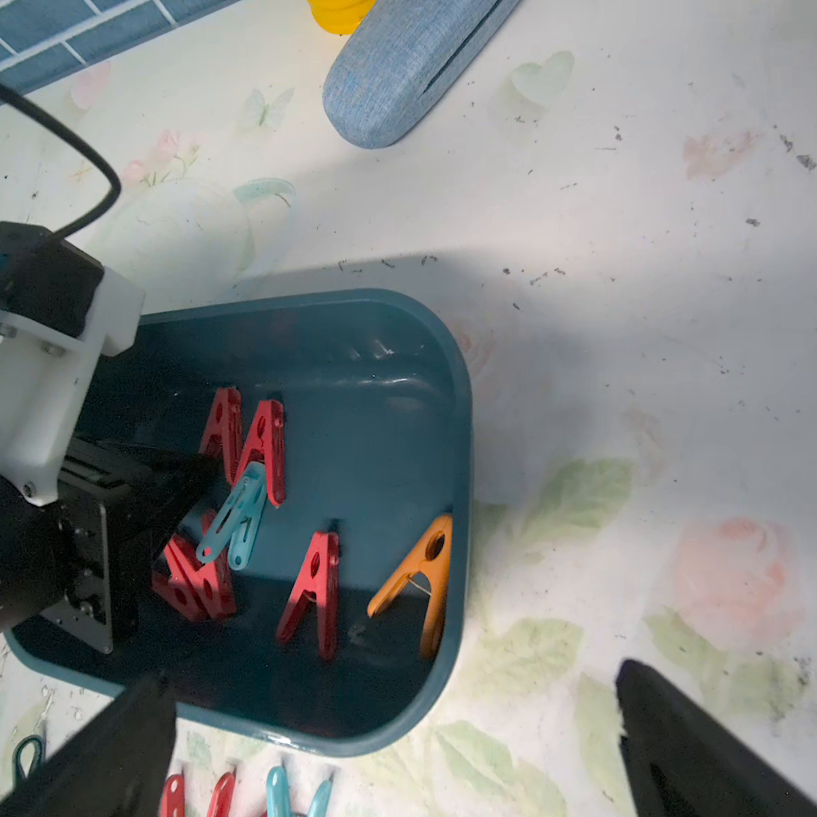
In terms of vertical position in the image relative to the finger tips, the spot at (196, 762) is further down.
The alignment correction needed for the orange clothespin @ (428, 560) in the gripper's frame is 2.0 cm right and 5.9 cm down.
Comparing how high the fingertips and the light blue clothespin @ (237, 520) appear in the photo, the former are lower.
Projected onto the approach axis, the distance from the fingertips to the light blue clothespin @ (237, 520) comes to 14.4 cm.
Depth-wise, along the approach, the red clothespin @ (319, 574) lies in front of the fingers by 11.3 cm.
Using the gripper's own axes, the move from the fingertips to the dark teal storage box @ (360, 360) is 1.4 cm left, 0.4 cm up and 17.8 cm forward.
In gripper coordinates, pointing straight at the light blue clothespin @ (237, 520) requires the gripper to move down.
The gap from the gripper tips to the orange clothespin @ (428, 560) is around 12.0 cm.
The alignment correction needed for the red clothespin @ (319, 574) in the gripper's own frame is 3.3 cm left and 7.8 cm down.
